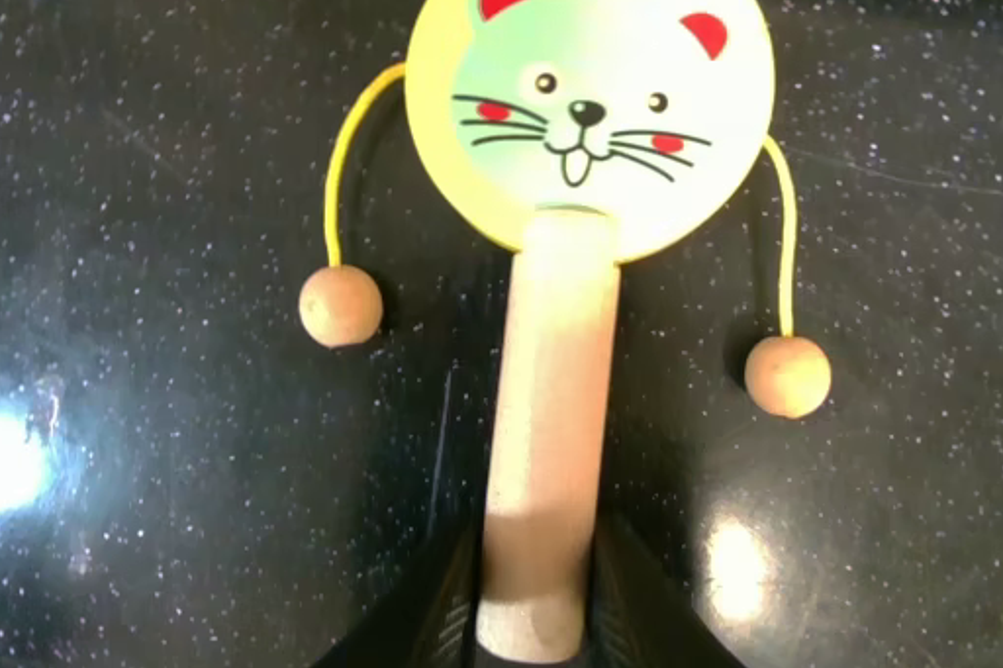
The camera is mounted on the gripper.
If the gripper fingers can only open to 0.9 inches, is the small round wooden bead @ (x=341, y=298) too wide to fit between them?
No.
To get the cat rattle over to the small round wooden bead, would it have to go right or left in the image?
Left.
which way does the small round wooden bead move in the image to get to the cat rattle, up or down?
Up.
